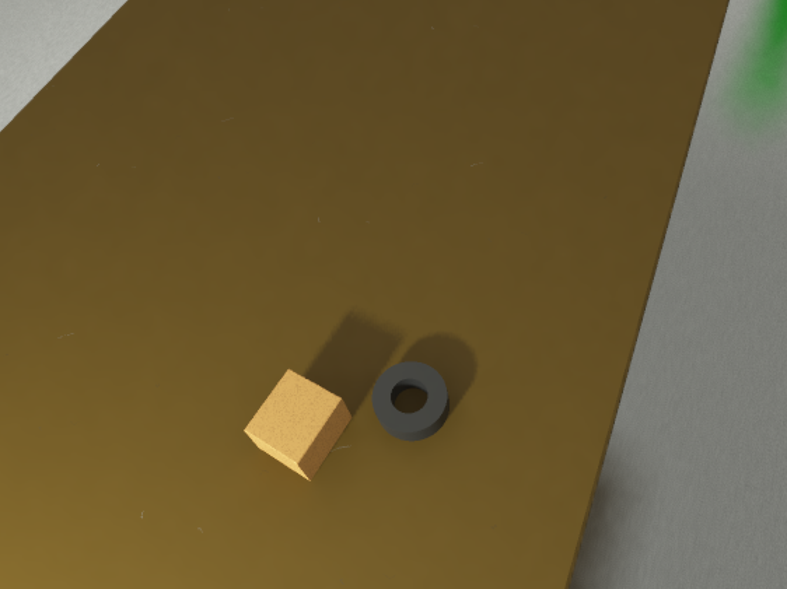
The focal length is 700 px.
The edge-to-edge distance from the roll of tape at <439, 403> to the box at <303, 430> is 2.2 centimetres.
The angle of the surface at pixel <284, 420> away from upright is 90 deg.
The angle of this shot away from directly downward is 34 deg.
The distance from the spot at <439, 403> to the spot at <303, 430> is 11.5 centimetres.
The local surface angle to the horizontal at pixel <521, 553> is 0 deg.
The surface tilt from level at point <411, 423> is 0 deg.
